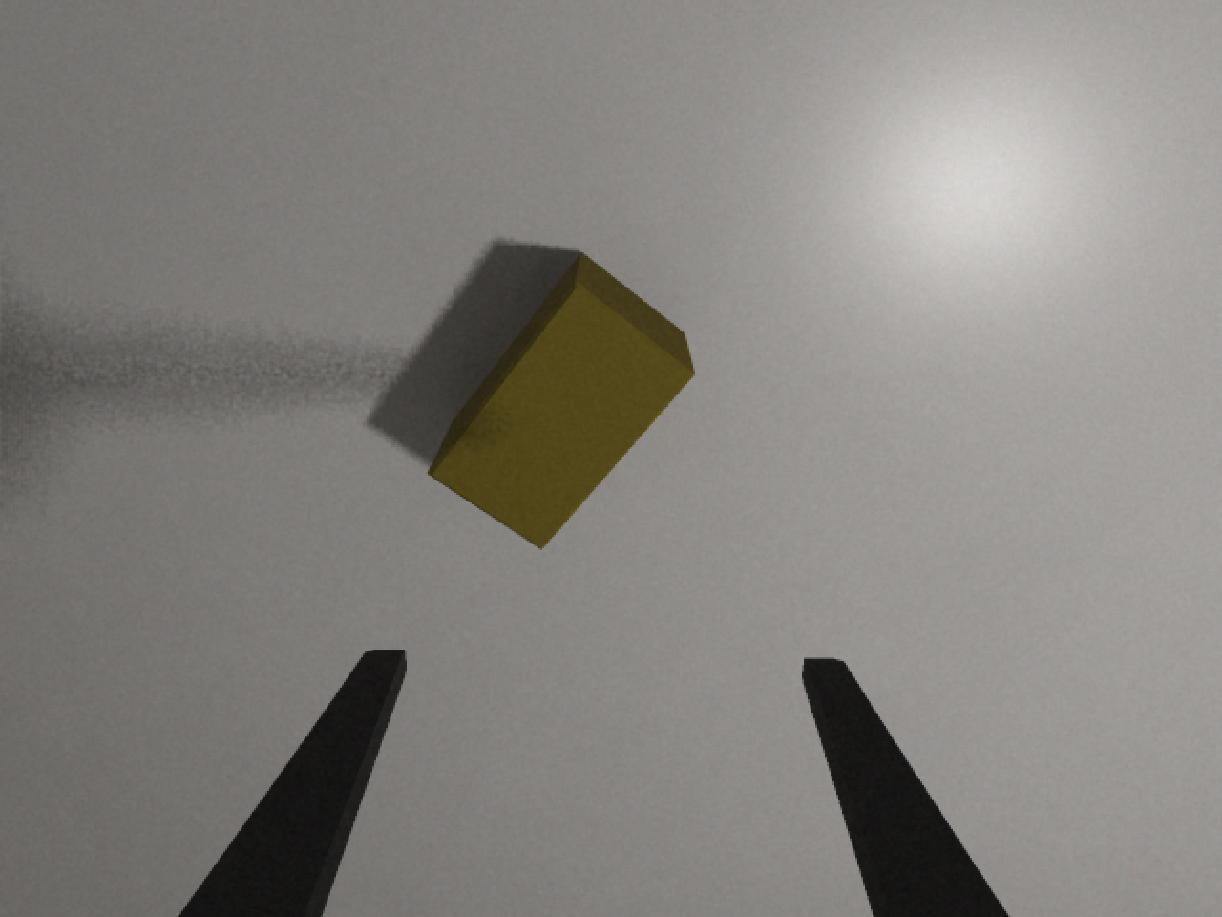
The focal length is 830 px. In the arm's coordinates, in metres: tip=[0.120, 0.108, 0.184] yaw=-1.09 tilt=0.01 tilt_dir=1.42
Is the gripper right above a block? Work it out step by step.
Block: at (564, 404)
Spot straight below the gripper: (611, 424)
Offset right in the picture ≈ -0.015 m
Offset up in the picture ≈ 0.007 m
Picture right, in the arm's axes = (cos(yaw), sin(yaw)) = (cos(-1.09), sin(-1.09)) = (0.462, -0.887)
Picture up, in the arm's axes = (-sin(yaw), cos(yaw)) = (0.887, 0.462)
Move = offset right × picture right + offset up × picture up = -0.015 × (0.462, -0.887) + 0.007 × (0.887, 0.462) = (-0.001, 0.017) m
Target = tip + move = (0.120, 0.108) + (-0.001, 0.017) = (0.119, 0.125) m
Distance to move = √((-0.001)² + 0.017²) = 0.017 m
Lined up (within 0.02 m)? 0.017 < 0.02, so yes
